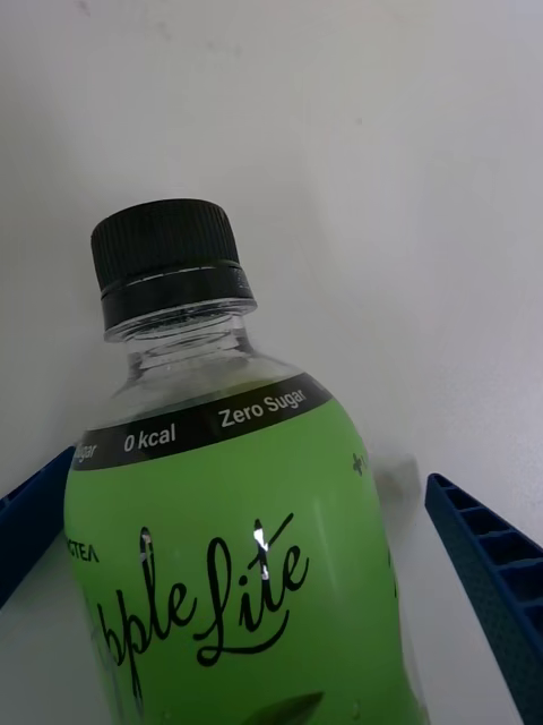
### If fog creeps into the image from the bottom edge, which of the black cap near (138, 261) or the bottle near (221, 527) is swallowed first?
the bottle

### From the camera's view, which side of the bottle near (221, 527) faces away from the black cap near (138, 261), right or left, so a sideways reach there won't hit the black cap near (138, 261)?
right

### Going to the black cap near (138, 261) after the bottle near (221, 527), would the gripper head right or left?
left

